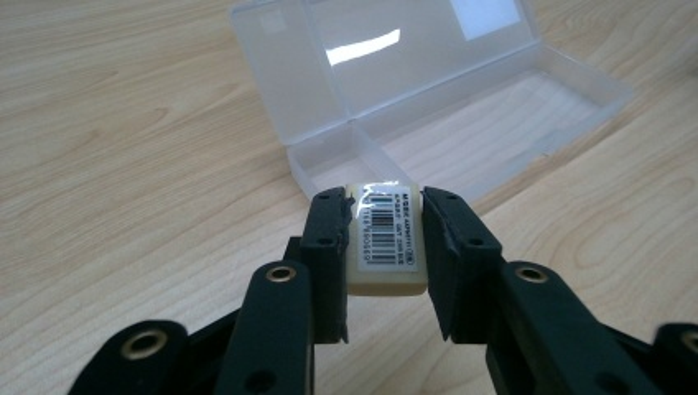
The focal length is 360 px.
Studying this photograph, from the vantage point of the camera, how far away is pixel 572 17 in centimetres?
32.8

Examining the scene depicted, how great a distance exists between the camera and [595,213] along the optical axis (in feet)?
0.627

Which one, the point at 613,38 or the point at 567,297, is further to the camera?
the point at 613,38

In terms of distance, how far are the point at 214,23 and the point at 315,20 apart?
161 mm

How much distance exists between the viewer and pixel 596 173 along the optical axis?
0.685ft

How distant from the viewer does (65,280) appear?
0.163 metres

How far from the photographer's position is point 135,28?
0.302m

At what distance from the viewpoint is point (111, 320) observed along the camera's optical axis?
152 millimetres

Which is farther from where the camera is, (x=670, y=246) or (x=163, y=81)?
(x=163, y=81)

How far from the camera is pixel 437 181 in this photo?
203mm

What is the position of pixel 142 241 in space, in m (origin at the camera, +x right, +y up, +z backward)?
(-0.102, -0.021, -0.176)

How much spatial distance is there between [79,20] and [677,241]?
457 mm

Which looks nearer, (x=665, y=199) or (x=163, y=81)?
(x=665, y=199)

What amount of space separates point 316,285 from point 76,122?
0.771ft

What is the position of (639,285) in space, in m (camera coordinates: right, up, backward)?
(0.136, -0.041, -0.166)

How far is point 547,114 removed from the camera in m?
0.241

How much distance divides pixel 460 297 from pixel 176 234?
0.494 feet
